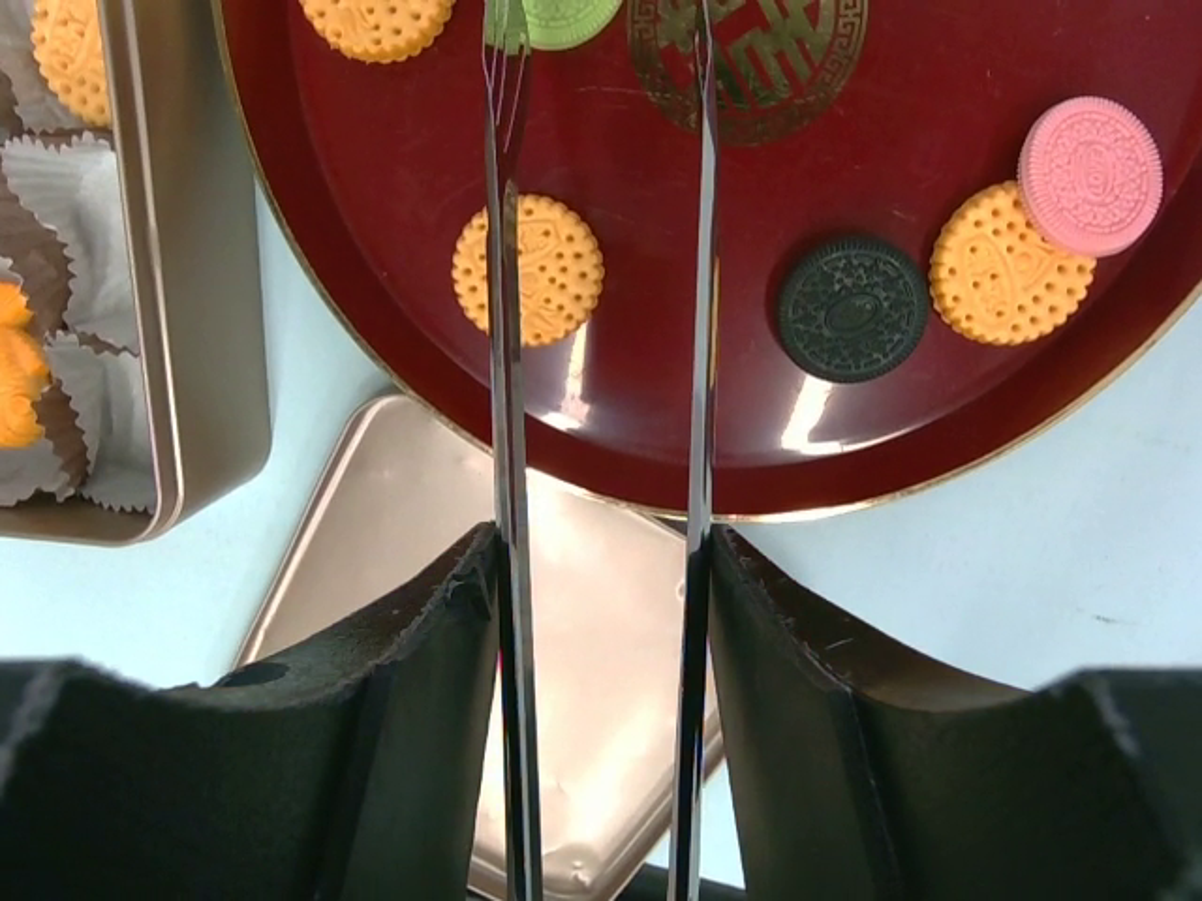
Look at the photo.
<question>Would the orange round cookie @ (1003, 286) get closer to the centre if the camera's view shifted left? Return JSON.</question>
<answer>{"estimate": "no"}</answer>
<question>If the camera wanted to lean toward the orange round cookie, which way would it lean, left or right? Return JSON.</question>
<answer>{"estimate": "right"}</answer>
